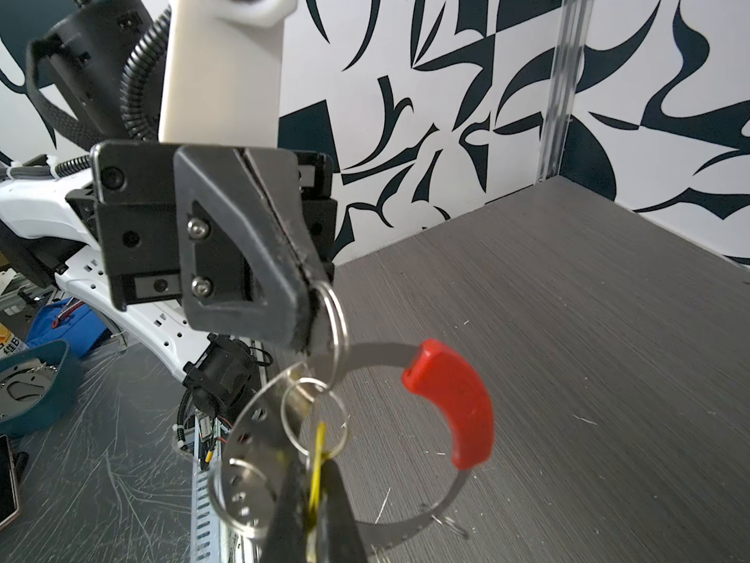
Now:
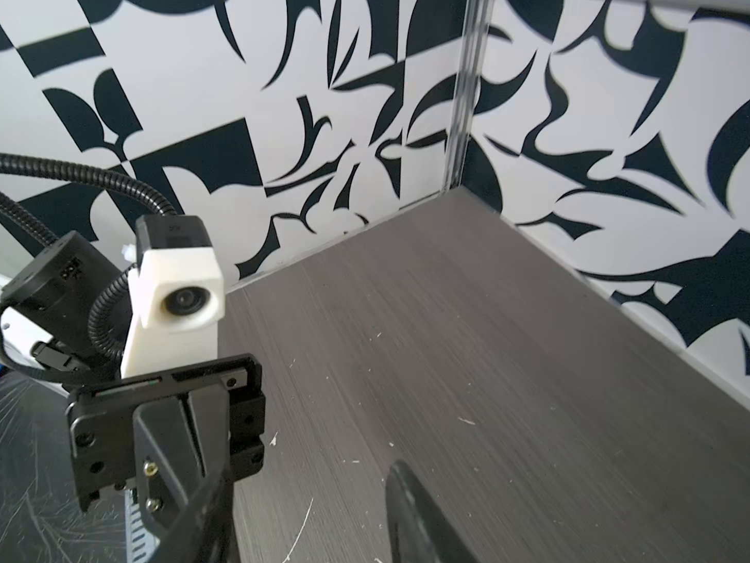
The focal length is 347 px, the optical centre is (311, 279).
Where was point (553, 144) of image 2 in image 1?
[688, 104]
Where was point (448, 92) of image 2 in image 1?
[544, 70]
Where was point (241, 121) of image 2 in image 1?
[322, 104]
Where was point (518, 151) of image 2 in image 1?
[637, 122]
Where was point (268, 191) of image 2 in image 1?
[344, 178]
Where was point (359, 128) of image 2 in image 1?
[443, 111]
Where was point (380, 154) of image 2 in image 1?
[465, 140]
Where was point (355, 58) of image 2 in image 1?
[440, 34]
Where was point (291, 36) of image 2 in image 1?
[375, 14]
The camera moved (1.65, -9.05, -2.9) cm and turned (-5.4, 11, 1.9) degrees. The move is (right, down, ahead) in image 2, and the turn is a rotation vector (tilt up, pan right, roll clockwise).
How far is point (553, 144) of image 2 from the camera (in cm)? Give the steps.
Same point in image 1: (688, 104)
Lens distortion: small, but non-square pixels can throw off triangulation
Depth ≈ 62.4 cm
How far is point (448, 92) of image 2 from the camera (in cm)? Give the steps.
Same point in image 1: (544, 70)
Lens distortion: small, but non-square pixels can throw off triangulation
Depth ≈ 74.6 cm
